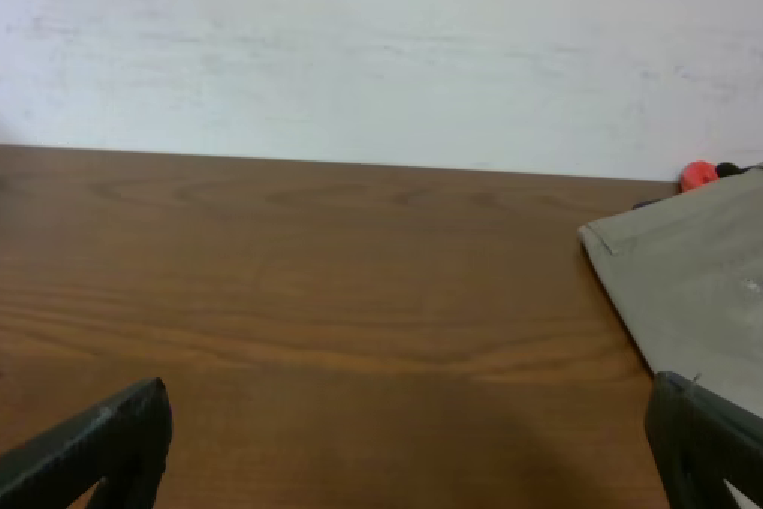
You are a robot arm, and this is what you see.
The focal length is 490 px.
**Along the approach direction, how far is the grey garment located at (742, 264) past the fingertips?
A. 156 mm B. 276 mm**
B.

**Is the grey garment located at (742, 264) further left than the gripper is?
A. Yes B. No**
B.

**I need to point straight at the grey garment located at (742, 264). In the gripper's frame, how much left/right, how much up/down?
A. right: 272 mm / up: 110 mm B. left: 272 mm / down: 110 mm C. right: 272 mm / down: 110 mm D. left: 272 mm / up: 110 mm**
C.

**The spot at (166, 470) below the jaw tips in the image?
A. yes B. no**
A.

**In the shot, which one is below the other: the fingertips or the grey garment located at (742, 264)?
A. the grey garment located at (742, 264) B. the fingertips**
B.

